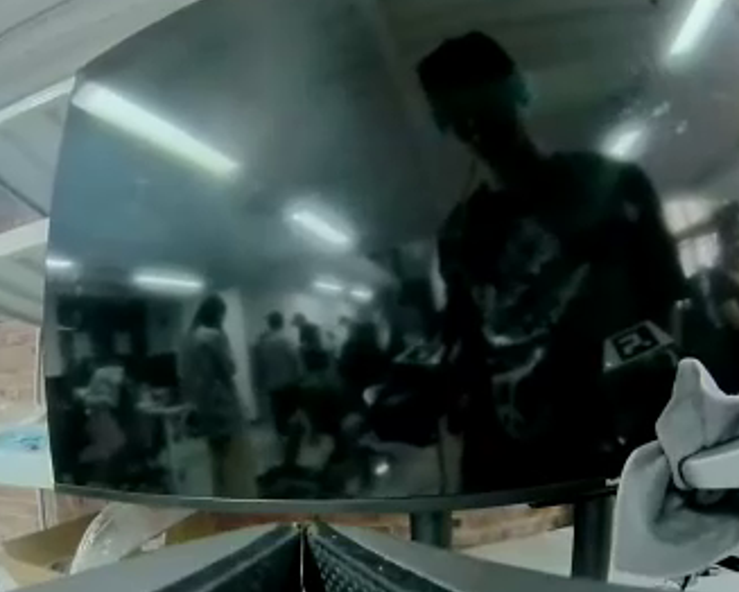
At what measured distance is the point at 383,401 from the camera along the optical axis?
294mm

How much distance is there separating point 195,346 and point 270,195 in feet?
0.581

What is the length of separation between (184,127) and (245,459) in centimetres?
40.6

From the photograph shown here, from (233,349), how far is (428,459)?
21.2 centimetres

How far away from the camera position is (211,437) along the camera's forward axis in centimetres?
29.5

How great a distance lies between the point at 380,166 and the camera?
1.124 feet

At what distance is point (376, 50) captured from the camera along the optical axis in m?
0.376

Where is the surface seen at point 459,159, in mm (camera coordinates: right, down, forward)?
(90, -135, 338)

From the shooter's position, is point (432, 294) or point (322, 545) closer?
point (322, 545)

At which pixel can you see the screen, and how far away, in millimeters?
(439, 215), 327 millimeters

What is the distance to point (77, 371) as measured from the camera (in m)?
0.320

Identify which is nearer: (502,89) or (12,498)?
(502,89)

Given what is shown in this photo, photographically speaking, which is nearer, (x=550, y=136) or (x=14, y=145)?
(x=550, y=136)

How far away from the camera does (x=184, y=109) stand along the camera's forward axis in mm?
388

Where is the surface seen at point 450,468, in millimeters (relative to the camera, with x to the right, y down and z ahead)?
(76, 147, 274)

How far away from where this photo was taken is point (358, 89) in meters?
0.365

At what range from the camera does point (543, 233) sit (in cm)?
31.3

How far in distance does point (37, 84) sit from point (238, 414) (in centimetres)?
106.0
